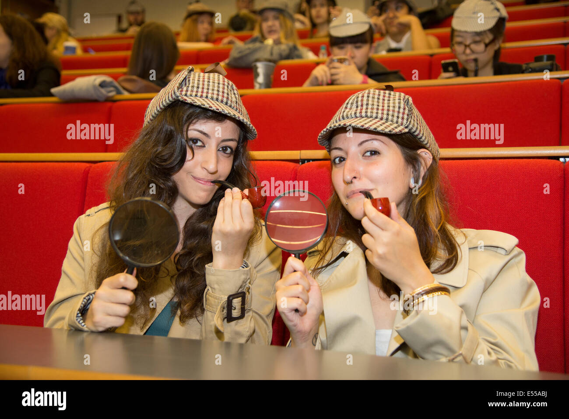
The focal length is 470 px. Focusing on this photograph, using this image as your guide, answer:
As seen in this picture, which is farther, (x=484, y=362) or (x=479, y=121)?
(x=479, y=121)

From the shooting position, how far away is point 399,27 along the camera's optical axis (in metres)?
3.70

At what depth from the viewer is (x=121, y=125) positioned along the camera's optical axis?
2.27 m

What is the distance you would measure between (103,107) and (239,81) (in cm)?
117

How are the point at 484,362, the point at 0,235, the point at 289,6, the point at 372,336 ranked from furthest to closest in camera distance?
the point at 289,6 → the point at 0,235 → the point at 372,336 → the point at 484,362

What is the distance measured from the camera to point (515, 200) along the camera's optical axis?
1.35 meters

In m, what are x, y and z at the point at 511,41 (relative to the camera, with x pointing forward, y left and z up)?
(3.96, -1.93, 1.42)

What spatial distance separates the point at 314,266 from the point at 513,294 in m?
0.50

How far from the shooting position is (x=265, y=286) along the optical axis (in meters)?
1.39

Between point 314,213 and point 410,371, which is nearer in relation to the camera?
point 410,371

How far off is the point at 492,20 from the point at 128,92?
6.37 ft

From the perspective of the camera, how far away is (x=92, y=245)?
4.47 feet

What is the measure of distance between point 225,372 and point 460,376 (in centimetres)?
27

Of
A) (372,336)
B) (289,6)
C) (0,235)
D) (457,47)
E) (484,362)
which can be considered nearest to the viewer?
(484,362)

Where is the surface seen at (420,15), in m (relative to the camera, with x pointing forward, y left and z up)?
(4.82, -1.40, 2.00)

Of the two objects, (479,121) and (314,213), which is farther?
(479,121)

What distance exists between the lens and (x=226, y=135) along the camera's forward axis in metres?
1.38

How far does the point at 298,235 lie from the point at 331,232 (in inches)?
14.4

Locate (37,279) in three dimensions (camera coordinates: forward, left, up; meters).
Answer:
(1.64, 0.87, -0.25)

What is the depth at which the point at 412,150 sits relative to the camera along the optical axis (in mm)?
1262

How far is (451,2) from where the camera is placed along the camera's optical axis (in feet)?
17.3

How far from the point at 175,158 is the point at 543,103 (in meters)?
1.42

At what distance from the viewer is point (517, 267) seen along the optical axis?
3.81ft
